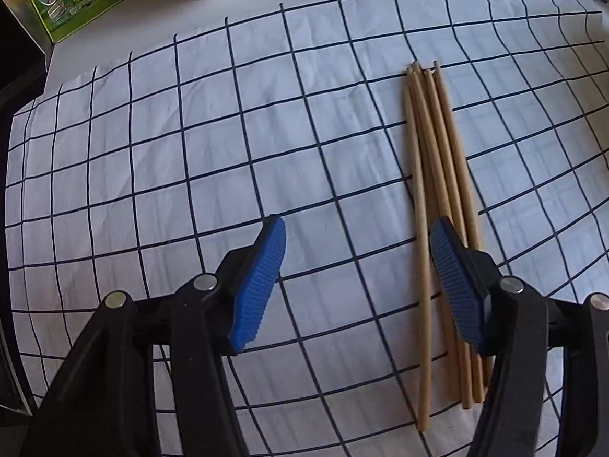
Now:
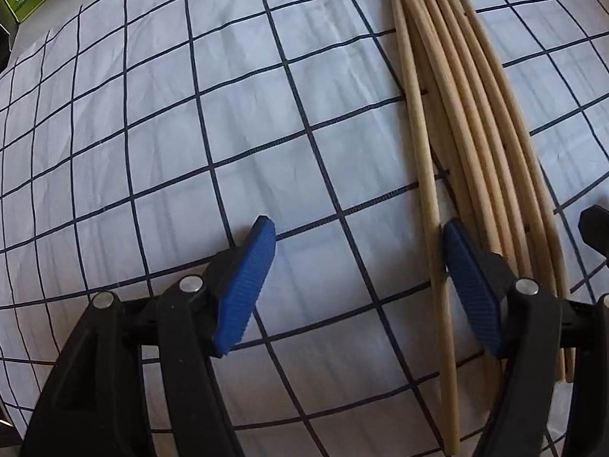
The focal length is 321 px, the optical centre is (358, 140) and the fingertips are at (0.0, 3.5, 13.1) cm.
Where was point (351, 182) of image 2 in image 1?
[363, 236]
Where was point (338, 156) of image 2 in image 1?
[355, 218]
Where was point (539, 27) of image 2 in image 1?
[513, 119]
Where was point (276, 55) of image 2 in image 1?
[311, 136]
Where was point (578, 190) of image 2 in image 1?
[523, 249]
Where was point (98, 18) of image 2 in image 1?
[150, 71]
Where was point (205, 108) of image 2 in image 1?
[257, 174]
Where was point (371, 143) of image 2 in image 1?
[378, 212]
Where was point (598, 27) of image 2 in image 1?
[565, 114]
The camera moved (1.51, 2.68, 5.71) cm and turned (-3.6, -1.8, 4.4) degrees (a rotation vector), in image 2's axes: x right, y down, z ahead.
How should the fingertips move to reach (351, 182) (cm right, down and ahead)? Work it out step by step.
Same point in image 1: (363, 236)
Lens distortion: too large to triangulate
Depth by eye ≈ 12.1 cm
Right of the camera = (x - centre x) · depth / focal length = (351 - 358) · 12.1 / 321 = -0.3 cm
Down from the camera = (y - centre y) · depth / focal length = (182 - 140) · 12.1 / 321 = 1.6 cm
From the fingertips = (right, down, depth) - fingertips = (-0.3, 1.6, 12.1) - (0.0, 3.5, 13.1) = (-0.3, -1.9, -1.0) cm
Would closing now pinch that exact spot? no
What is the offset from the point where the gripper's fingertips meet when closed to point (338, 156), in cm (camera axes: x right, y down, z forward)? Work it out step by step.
Same point in image 1: (355, 218)
Lens distortion: small
Without the rotation = (355, 218) rotated by (3.6, 1.8, -4.4) degrees = (370, 197)
Disparity in y = 197 - 156 = 41 px
Pixels from centre = 197 - 140 = 57 px
Depth = (focal length · move down - pixels from centre · move ahead) / disparity = (321 · 2.68 - 57 · 5.71) / 41 = (860.28 - 325.47) / 41 = 534.81 / 41 = 13.0 cm
Right of the camera = (x - centre x) · depth / focal length = (338 - 358) · 13.0 / 321 = -0.8 cm
Down from the camera = (y - centre y) · depth / focal length = (156 - 140) · 13.0 / 321 = 0.6 cm
From the fingertips = (right, down, depth) - fingertips = (-0.8, 0.6, 13.0) - (0.0, 3.5, 13.1) = (-0.8, -2.9, -0.1) cm
Would closing now pinch that exact spot? no
